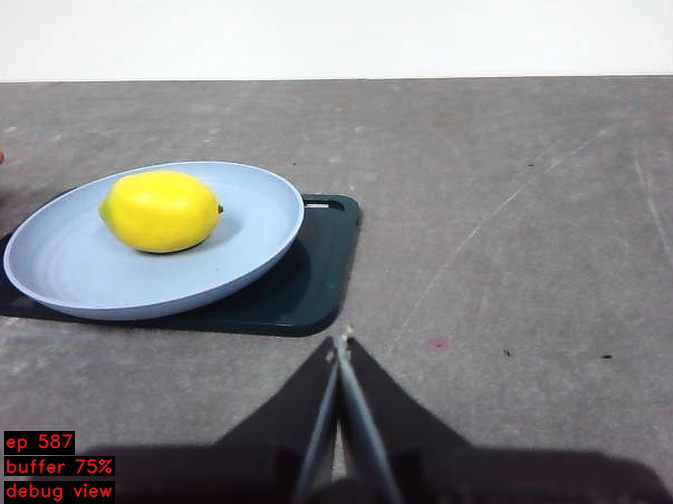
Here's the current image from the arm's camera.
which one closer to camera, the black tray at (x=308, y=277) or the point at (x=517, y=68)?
It's the black tray at (x=308, y=277).
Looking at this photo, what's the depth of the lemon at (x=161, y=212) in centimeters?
33.1 cm, roughly.
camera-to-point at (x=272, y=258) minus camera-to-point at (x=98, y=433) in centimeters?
6.1 cm farther.
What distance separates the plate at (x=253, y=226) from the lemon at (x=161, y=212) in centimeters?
~7.1 cm
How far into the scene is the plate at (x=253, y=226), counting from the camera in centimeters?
37.8 cm from the camera.
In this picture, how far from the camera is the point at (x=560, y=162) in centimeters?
The depth is 46.9 cm.
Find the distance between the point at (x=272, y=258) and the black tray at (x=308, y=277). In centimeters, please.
My estimate is 3.5 cm.
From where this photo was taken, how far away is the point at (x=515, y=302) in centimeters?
Depth: 31.3 cm.
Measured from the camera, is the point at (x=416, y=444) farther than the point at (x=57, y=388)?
No
